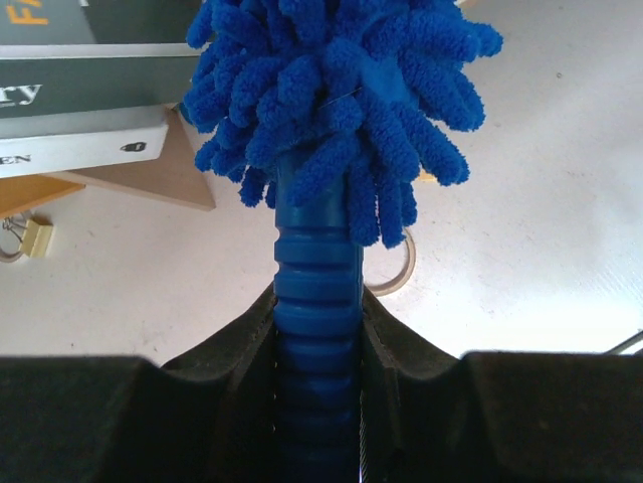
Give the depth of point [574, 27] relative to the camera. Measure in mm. About 411 millimeters
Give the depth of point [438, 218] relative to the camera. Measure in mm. About 442 millimeters
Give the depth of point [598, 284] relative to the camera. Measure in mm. About 397 millimeters
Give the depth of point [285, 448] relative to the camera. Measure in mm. About 107 millimeters
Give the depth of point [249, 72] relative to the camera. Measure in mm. About 96 millimeters
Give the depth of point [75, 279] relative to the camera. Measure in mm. About 581 millimeters
